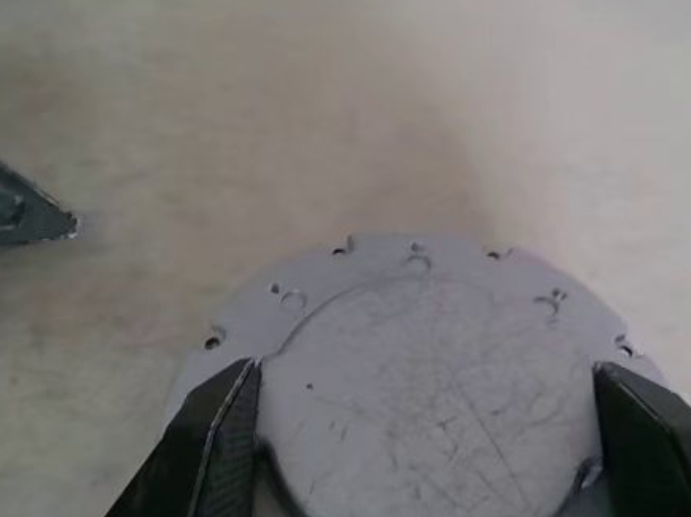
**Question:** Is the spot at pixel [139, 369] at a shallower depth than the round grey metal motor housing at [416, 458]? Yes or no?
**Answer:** No

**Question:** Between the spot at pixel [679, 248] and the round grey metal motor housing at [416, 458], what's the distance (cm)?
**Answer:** 9.9 centimeters

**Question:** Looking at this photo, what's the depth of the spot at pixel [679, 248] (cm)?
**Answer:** 15.1 centimeters

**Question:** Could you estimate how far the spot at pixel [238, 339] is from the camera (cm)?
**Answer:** 10.8 centimeters

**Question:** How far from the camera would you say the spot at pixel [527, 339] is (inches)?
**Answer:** 4.1 inches

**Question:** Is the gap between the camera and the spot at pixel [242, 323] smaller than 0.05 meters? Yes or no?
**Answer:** No

